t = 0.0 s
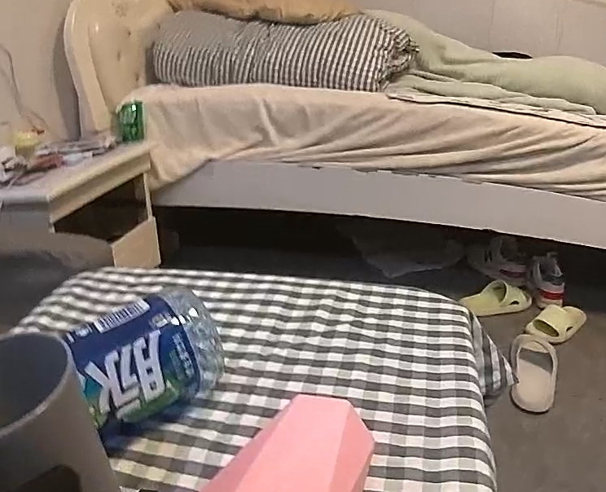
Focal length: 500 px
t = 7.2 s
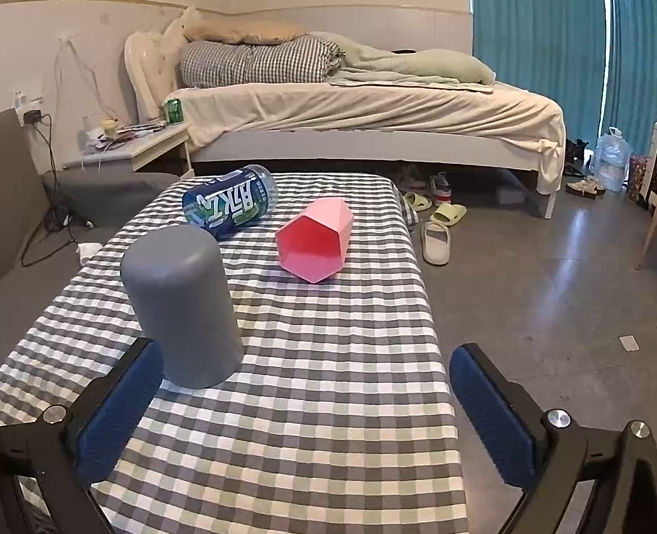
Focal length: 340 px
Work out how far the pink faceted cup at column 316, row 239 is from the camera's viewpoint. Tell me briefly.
Roughly 31 cm.

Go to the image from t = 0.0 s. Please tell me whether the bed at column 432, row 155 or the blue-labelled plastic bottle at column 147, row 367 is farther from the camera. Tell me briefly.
That's the bed.

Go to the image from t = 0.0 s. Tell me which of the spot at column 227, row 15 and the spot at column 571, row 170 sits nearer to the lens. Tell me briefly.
That's the spot at column 571, row 170.

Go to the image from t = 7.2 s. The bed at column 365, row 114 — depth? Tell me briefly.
It's roughly 138 cm from the lens.

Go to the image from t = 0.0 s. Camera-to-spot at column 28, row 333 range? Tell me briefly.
20 cm from the camera.

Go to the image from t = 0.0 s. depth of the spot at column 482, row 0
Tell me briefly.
Close to 242 cm.

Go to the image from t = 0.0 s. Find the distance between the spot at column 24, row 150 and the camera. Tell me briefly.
Approximately 122 cm.

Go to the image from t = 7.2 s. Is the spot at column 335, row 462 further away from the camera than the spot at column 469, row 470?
no

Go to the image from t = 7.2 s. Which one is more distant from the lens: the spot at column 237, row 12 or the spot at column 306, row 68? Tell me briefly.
The spot at column 237, row 12 is farther.

